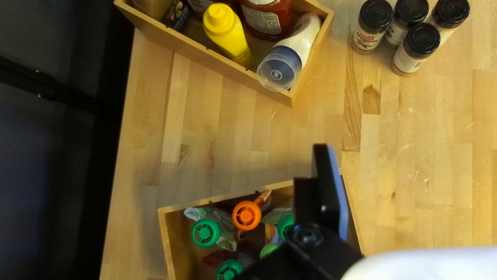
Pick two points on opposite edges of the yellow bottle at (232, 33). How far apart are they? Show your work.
Real size ≈ 4.0 cm
Edge pixels: (219, 45), (242, 25)
Apparent size = √((242 - 219)² + (45 - 25)²) = 30 px
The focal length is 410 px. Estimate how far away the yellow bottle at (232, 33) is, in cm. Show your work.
Depth = focal length × real size / apparent size = 410 × 4.0 / 30 = 54.7 cm
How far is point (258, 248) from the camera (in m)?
0.558
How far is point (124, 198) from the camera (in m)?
0.641
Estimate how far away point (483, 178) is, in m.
0.616
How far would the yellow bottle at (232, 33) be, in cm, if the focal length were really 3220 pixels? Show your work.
Depth = focal length × real size / apparent size = 3220 × 4.0 / 30 = 429.3 cm
